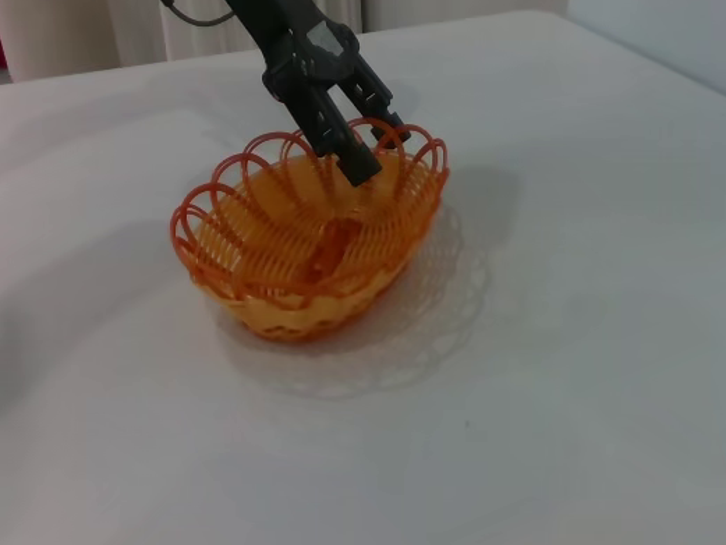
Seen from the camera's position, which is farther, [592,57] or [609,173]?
[592,57]

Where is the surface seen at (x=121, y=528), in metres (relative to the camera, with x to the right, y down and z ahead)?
(-0.085, 0.091, 0.298)

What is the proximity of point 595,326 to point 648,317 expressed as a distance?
26 millimetres

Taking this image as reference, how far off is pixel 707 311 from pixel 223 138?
0.344 metres

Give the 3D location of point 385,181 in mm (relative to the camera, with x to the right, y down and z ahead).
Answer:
(12, -49, 455)

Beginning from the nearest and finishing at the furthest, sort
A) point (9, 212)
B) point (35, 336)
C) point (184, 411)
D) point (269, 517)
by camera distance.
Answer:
1. point (269, 517)
2. point (184, 411)
3. point (35, 336)
4. point (9, 212)

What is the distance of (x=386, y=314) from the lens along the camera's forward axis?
1.322 feet

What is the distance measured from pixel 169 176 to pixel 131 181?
0.077 ft

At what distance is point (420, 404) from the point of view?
13.65 inches

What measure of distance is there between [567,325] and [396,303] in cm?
8.2

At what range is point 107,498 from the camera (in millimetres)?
311

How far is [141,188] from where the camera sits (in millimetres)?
531

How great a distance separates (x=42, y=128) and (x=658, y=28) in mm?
482

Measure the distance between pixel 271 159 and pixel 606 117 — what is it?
237 mm

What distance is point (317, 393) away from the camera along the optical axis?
356mm

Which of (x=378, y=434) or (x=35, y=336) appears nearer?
(x=378, y=434)

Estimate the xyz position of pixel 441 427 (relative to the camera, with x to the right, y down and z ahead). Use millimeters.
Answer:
(31, 62, 335)

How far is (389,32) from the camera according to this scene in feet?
2.571

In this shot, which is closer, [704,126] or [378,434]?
[378,434]

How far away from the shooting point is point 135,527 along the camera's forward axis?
0.299 meters

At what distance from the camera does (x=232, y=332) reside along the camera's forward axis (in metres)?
0.395

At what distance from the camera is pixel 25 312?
1.371 feet

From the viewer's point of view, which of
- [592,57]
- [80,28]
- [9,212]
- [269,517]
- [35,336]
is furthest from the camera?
[80,28]
